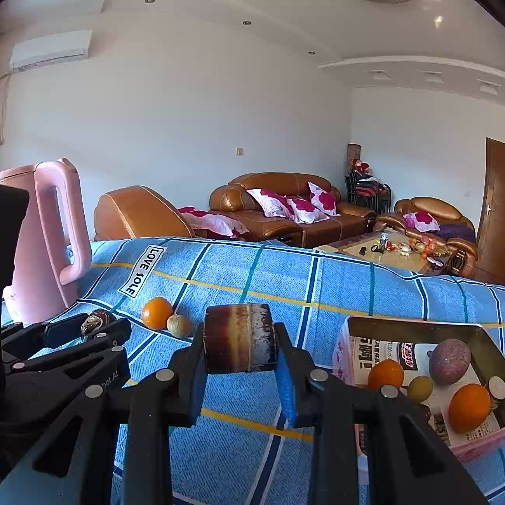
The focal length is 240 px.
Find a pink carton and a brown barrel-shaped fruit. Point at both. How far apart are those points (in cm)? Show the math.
Pink carton: pixel (415, 324), depth ≈ 20.0 cm
Brown barrel-shaped fruit: pixel (239, 335), depth ≈ 10.2 cm
Offset across the image ≈ 19.2 cm
Depth offset = 20.0 - 10.2 = 9.8 cm
Straight-line distance = sqrt(offset across the image^2 + depth offset^2) = sqrt(19.2^2 + 9.8^2) = 21.6 cm
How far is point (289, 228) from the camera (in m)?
2.046
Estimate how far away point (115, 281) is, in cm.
33.4
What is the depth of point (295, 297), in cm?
28.6
